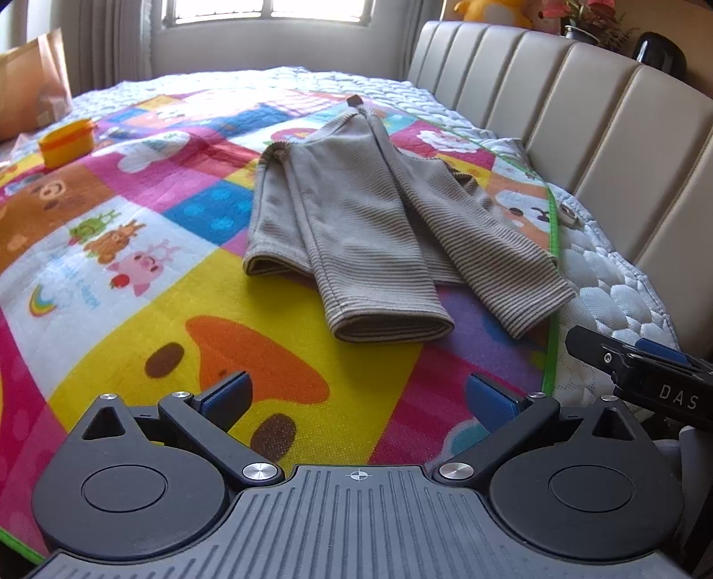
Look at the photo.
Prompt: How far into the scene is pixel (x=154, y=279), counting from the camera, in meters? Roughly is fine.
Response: About 0.24 meters from the camera.

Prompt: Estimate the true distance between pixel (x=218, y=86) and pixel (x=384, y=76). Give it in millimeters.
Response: Looks like 1557 millimeters.

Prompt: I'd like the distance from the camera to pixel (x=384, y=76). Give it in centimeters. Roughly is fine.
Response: Its depth is about 195 centimeters.

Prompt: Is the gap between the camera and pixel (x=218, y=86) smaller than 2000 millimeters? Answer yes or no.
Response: Yes

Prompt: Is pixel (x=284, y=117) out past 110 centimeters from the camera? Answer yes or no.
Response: No

